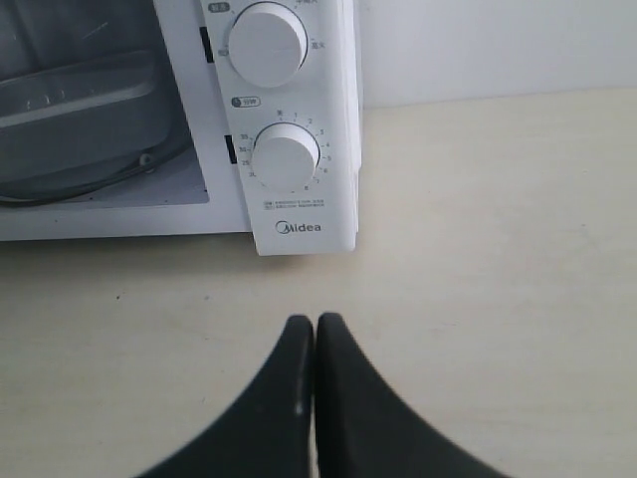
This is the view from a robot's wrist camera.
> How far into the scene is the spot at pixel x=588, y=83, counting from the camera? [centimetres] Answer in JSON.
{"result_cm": 61.5}
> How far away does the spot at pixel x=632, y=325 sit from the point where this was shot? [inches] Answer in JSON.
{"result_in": 12.8}
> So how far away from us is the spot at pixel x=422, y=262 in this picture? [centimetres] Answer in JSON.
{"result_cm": 40.1}
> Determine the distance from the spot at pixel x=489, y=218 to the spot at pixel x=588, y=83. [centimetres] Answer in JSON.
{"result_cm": 30.6}
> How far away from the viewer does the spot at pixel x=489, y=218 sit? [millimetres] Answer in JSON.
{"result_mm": 438}
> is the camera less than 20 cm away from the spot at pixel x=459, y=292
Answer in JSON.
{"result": false}
